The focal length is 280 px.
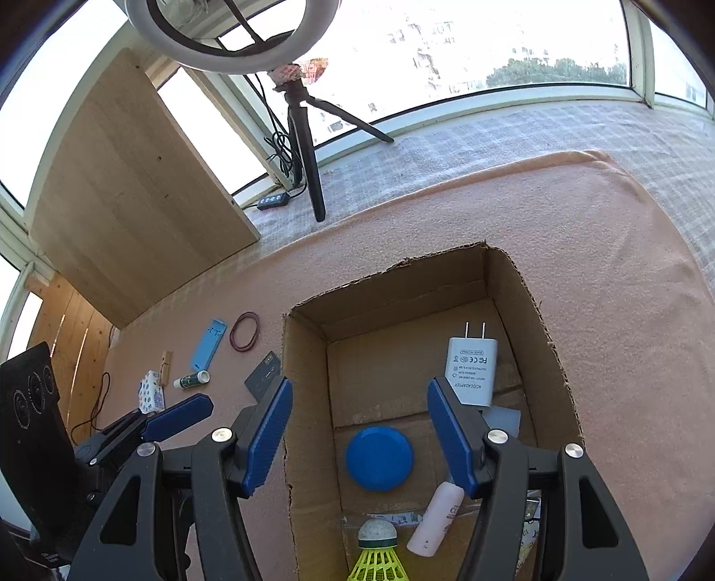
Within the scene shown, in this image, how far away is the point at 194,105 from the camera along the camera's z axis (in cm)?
31.1

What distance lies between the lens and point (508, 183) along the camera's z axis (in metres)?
0.27

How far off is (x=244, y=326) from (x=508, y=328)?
0.29m

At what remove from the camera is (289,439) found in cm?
16.7

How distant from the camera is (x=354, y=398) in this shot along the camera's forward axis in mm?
221

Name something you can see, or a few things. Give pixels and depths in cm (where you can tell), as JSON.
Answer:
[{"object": "pink tube", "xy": [435, 520], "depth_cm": 13.5}, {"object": "blue disc", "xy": [379, 457], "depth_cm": 17.8}, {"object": "white charger", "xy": [472, 373], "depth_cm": 16.9}, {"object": "yellow shuttlecock", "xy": [378, 554]}, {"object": "box", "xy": [308, 447], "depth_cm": 18.0}]

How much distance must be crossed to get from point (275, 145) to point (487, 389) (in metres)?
0.43

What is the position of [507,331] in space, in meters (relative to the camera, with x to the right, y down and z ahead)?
(0.116, 0.017, 0.194)

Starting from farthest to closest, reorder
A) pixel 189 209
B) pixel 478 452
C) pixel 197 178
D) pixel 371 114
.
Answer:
pixel 371 114 > pixel 189 209 > pixel 197 178 > pixel 478 452

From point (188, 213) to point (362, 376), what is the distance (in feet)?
1.19

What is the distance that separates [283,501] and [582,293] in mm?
328

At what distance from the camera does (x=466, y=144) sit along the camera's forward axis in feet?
1.09

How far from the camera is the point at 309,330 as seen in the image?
0.767 feet

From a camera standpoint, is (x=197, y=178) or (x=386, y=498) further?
(x=197, y=178)

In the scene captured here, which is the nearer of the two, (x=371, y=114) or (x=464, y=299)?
(x=464, y=299)

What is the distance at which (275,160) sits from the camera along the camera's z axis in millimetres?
395

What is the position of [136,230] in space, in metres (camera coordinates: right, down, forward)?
(-0.396, -0.141, 0.356)

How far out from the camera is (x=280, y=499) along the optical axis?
0.21 meters
